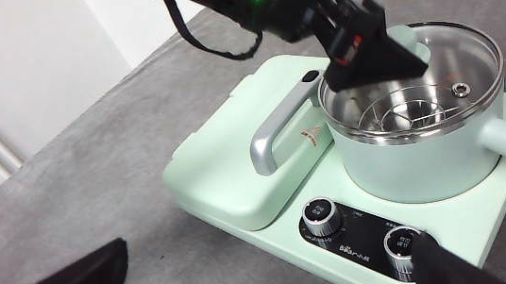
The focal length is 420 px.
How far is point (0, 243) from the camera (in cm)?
69.1
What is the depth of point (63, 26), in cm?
136.0
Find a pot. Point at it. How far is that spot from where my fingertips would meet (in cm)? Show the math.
Where the fingertips would meet: at (272, 250), depth ≈ 12.3 cm
Pot: at (419, 140), depth ≈ 33.6 cm
Forward = object depth - fingertip depth = 33.6 - 12.3 = 21.3 cm
Right of the fingertips ≈ 11.8 cm
Down from the fingertips ≈ -3.6 cm
Distance = sqrt(forward^2 + right^2 + down^2) = sqrt(21.3^2 + 11.8^2 + (-3.6)^2) = 24.6 cm
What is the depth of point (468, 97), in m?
0.342
